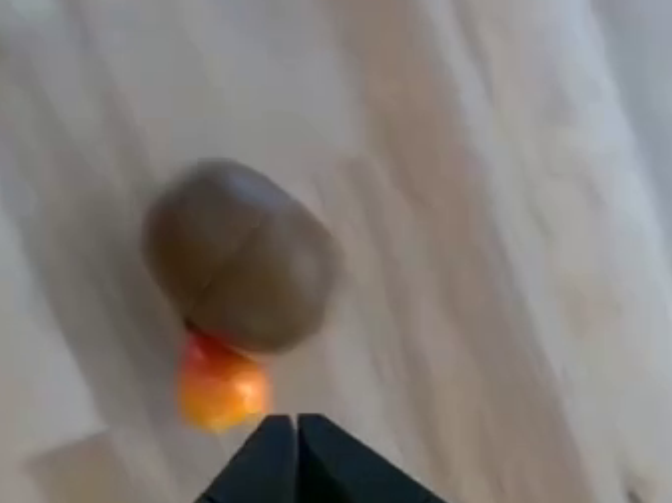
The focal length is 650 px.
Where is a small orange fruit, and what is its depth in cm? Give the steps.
Position in the image: (224, 388)
Edge pixels: (178, 374), (270, 399)
Apparent span = sqrt((270 - 178)**2 + (399 - 374)**2) = 95 px
Physical span ~ 3.2 cm
Distance from the camera = focal length * physical span / apparent span = 650 * 3.2 / 95 = 21.9 cm
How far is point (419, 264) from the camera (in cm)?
24.1
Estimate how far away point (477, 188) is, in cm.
23.9
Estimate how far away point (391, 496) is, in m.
0.075
